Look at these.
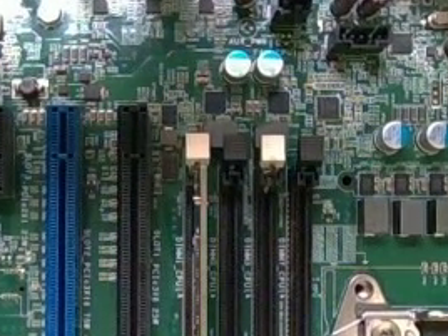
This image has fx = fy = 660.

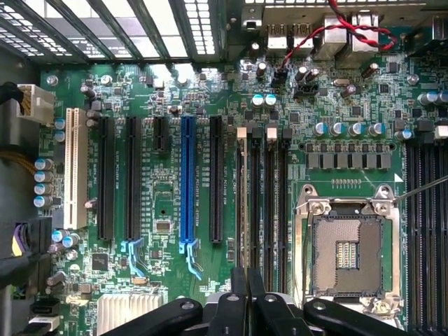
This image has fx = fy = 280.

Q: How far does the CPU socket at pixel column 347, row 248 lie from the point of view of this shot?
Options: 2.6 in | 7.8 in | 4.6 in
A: 7.8 in
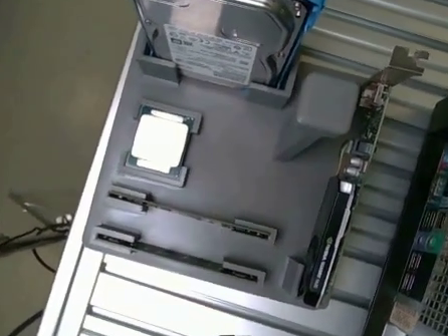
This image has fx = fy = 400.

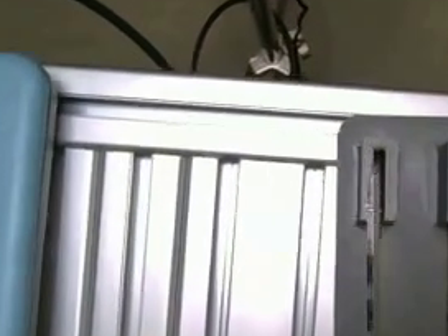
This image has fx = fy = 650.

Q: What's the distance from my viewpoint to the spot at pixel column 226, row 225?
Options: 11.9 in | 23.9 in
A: 11.9 in
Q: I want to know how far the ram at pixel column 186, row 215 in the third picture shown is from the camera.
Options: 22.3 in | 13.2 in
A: 13.2 in
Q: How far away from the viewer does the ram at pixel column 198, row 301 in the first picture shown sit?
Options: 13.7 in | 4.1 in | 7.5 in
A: 7.5 in
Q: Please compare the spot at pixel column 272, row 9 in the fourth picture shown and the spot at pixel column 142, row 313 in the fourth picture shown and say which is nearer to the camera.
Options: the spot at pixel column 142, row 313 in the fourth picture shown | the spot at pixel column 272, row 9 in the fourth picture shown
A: the spot at pixel column 142, row 313 in the fourth picture shown
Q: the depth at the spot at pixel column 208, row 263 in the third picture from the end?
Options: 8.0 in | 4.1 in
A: 8.0 in
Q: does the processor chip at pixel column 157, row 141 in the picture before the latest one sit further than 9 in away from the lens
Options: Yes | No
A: Yes
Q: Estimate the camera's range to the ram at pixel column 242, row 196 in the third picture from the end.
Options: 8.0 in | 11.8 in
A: 8.0 in
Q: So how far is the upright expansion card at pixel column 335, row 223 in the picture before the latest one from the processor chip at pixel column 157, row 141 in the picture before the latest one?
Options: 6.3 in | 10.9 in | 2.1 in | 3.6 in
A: 6.3 in
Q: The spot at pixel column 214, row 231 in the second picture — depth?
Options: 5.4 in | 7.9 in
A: 7.9 in
